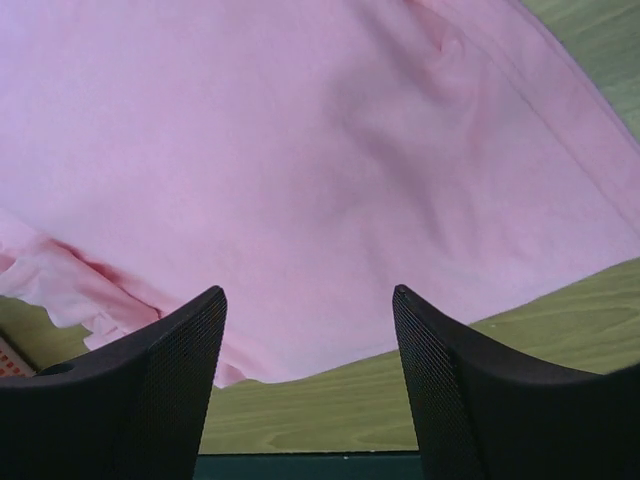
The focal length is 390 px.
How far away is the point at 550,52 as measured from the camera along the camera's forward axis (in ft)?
0.607

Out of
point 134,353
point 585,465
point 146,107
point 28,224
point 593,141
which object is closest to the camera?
point 585,465

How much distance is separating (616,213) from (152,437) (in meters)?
0.239

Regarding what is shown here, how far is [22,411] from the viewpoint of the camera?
50mm

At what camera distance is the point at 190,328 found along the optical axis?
4.32 inches

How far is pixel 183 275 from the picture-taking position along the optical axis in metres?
0.335

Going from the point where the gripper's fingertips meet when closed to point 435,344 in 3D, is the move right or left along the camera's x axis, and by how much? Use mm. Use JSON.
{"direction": "right", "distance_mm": 33}

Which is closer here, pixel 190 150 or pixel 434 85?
pixel 434 85

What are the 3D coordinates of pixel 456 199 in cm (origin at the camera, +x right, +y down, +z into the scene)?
(7.9, -2.5, 23.3)

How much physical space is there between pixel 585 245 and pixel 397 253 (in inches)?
4.25

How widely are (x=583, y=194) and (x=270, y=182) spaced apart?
18.5cm

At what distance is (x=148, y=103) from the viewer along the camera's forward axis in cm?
26.7

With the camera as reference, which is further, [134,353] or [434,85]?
[434,85]

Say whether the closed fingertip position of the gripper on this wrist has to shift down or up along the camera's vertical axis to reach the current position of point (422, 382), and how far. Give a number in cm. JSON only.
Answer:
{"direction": "down", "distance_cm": 1.8}

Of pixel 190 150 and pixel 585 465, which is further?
pixel 190 150

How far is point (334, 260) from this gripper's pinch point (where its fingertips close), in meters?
0.132

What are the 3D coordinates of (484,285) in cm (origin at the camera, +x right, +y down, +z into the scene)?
(10.5, 2.8, 25.3)

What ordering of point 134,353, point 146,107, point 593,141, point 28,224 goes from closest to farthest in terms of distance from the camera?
point 134,353 < point 593,141 < point 146,107 < point 28,224

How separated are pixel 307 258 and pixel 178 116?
0.432ft

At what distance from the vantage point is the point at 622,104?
186mm

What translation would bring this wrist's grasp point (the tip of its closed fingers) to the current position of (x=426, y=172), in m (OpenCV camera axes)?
(0.067, -0.061, 0.082)

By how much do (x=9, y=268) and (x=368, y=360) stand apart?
1.240 ft

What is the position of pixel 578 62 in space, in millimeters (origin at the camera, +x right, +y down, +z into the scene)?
(121, -85, 183)

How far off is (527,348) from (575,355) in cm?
2.9

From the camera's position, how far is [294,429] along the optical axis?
39.3cm

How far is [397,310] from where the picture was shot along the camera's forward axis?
0.141 meters

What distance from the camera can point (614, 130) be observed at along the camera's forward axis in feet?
0.629
